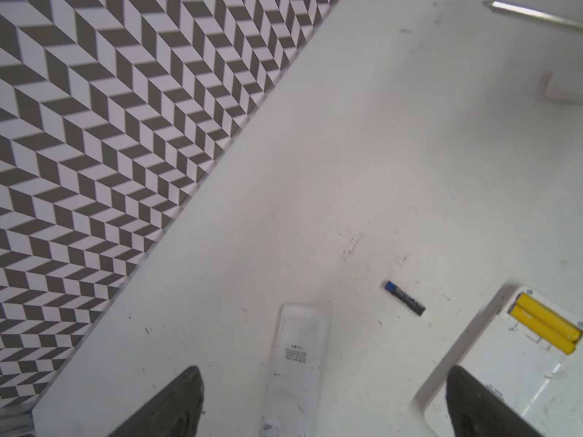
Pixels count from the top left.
Operator: Depth of the white cover plate at (582, 84) from the viewer?
A) 37mm B) 123mm C) 68mm D) 225mm
Robot: D)
Operator: Depth of the spot at pixel (477, 266) from the viewer?
A) 109mm B) 210mm C) 404mm
Robot: B)
Operator: Depth of the spot at pixel (490, 353) from the viewer?
A) 523mm B) 307mm C) 181mm
Robot: C)
Operator: Depth of the spot at pixel (93, 299) from the viewer?
A) 227mm B) 449mm C) 58mm D) 115mm
Robot: B)
Operator: Depth of the spot at pixel (429, 132) from the viewer?
A) 162mm B) 493mm C) 283mm
Robot: C)
Operator: Depth of the spot at pixel (546, 170) from the viewer?
A) 588mm B) 127mm C) 212mm D) 353mm
Robot: C)
Operator: Looking at this photo, is the spot at pixel (103, 52) or the spot at pixel (62, 252) farther from where the picture was taken?
A) the spot at pixel (62, 252) B) the spot at pixel (103, 52)
Robot: A)
Operator: how far apart the spot at pixel (429, 132) and the spot at pixel (62, 252)
A) 158mm B) 87mm C) 288mm D) 525mm
Robot: D)
